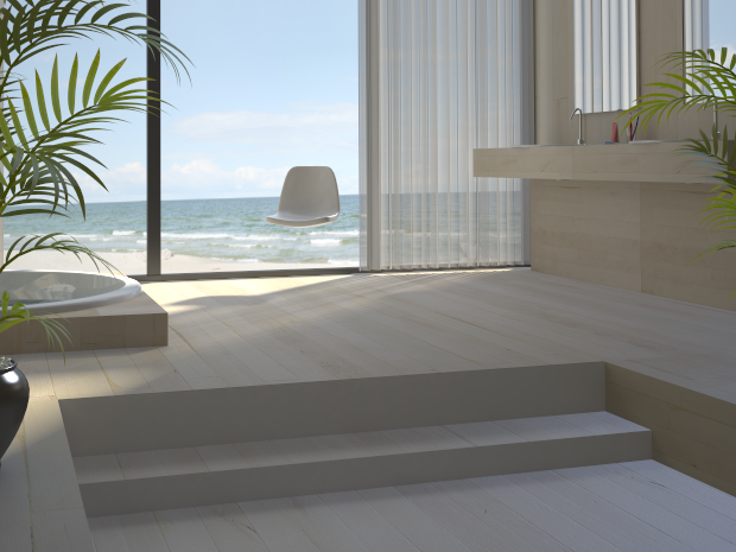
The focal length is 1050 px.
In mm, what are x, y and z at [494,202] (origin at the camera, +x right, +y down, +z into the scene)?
(805, -470, 6717)

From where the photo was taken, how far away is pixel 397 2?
6.36 metres

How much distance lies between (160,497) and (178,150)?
45.0 feet

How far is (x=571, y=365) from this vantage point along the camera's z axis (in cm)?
369

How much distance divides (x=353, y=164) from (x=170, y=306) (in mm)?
11761

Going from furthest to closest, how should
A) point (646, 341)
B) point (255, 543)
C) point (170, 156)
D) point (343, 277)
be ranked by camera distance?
point (170, 156) > point (343, 277) > point (646, 341) > point (255, 543)

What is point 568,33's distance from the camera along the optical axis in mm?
6412

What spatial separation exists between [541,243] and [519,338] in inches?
98.7

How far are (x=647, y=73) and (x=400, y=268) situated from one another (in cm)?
189

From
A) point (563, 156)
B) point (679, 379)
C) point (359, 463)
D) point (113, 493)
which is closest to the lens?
point (113, 493)

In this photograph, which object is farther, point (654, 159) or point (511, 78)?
point (511, 78)

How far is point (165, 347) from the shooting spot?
158 inches

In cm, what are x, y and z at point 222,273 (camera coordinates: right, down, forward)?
(-87, -2, 628)

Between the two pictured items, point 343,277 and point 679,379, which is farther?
point 343,277

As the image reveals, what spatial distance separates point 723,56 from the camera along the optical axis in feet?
9.59

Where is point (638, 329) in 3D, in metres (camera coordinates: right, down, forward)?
(1.11, 0.21, 4.43)

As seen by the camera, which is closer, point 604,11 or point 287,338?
point 287,338

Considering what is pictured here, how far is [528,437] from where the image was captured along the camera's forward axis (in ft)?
11.2

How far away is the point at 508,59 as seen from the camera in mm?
6665

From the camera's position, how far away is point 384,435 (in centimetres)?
342

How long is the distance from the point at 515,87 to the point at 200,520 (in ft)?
14.7

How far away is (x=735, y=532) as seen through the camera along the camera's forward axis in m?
2.84

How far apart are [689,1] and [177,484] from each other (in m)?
3.73
